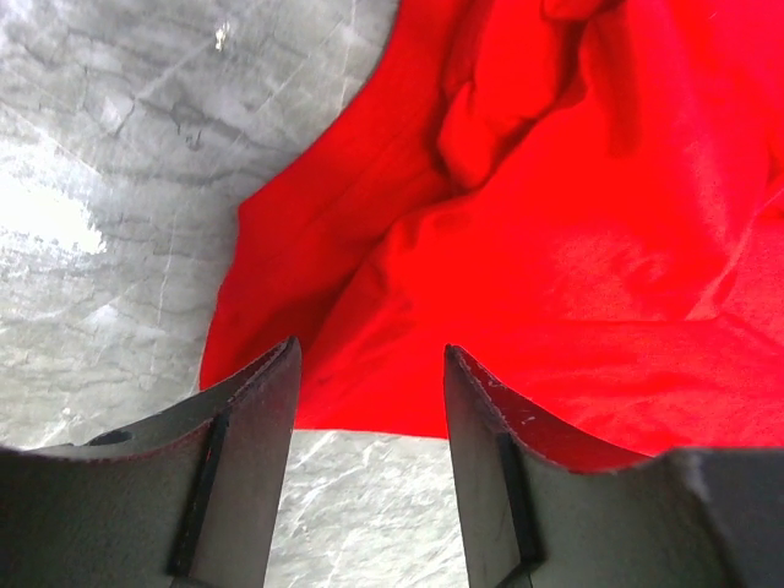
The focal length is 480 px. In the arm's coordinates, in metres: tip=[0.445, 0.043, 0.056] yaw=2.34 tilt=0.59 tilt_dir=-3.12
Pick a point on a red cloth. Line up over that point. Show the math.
Red cloth: pixel (543, 192)
Going straight down, the gripper lands at: (351, 326)
Error right in the image ≈ 0.069 m
Error up in the image ≈ 0.042 m
Image right, in the arm's axes = (cos(yaw), sin(yaw)) = (cos(2.34), sin(2.34)) = (-0.696, 0.718)
Image up, in the arm's axes = (-sin(yaw), cos(yaw)) = (-0.718, -0.696)
Move = error right × image right + error up × image up = 0.069 × (-0.696, 0.718) + 0.042 × (-0.718, -0.696) = (-0.078, 0.020) m
Target = tip + move = (0.445, 0.043) + (-0.078, 0.020) = (0.367, 0.063) m
Distance to move = √((-0.078)² + 0.020²) = 0.081 m
Lined up before the move (within 0.02 m)? 0.081 ≥ 0.02, so no
